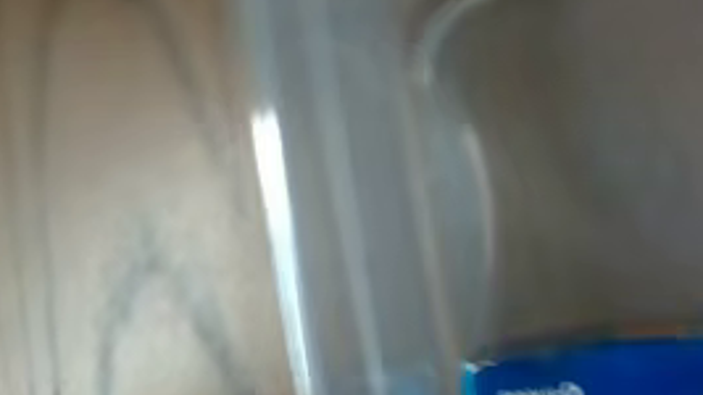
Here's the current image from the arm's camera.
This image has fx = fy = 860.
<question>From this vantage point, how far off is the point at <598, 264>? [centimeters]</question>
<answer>Around 24.0 centimetres.</answer>
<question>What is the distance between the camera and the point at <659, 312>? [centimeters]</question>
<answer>Around 23.6 centimetres.</answer>
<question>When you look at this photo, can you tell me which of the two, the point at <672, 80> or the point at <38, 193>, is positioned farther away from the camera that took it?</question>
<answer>The point at <38, 193>.</answer>
